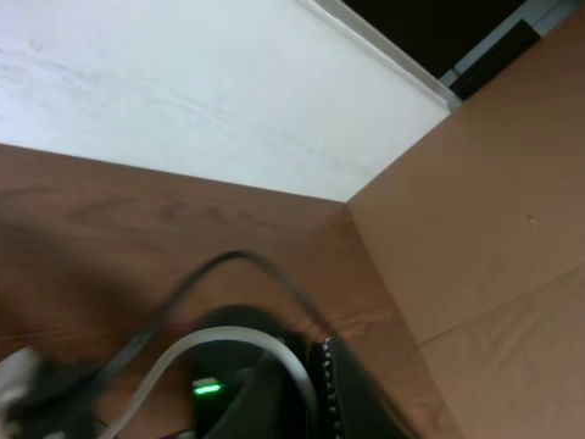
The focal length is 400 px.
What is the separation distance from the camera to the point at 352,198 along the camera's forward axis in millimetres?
1064

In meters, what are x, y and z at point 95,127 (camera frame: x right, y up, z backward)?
(-0.274, 0.128, -0.562)

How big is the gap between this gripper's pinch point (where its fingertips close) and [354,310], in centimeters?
76.2

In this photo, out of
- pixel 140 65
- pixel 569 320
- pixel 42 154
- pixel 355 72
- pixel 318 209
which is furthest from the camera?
pixel 318 209

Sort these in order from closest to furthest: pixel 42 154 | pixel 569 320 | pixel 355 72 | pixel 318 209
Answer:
pixel 42 154
pixel 355 72
pixel 569 320
pixel 318 209

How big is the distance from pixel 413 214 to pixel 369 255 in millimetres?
156

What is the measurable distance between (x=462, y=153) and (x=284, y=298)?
51.6 cm

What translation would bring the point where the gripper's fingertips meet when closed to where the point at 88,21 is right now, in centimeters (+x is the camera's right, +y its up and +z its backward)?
(-22.4, 24.9, -34.0)

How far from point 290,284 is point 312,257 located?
4.43 inches

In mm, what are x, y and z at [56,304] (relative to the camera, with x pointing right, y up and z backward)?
(-267, -96, -458)

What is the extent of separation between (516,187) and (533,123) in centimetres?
13.2

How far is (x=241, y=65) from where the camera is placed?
560mm

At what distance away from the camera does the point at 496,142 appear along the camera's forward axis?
2.704ft

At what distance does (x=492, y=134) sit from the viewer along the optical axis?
0.831 metres

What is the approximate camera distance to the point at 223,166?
0.745 m

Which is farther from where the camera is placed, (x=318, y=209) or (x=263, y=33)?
(x=318, y=209)

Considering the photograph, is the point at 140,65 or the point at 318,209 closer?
the point at 140,65

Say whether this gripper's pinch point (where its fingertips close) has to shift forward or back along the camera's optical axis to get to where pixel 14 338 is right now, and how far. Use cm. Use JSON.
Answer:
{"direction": "forward", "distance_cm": 31.8}

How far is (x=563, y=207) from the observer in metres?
0.734

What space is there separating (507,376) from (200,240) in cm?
66.3

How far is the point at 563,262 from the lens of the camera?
2.388 feet

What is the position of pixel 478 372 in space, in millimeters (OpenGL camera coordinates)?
(394, -324, -818)

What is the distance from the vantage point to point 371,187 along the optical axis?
1028 mm

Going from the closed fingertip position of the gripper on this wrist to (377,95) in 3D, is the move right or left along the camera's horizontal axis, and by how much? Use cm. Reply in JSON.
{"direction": "right", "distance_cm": 15.6}

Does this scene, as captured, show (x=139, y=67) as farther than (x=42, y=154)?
No

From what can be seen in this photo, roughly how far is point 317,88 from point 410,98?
226 mm

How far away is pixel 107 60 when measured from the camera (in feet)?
1.582
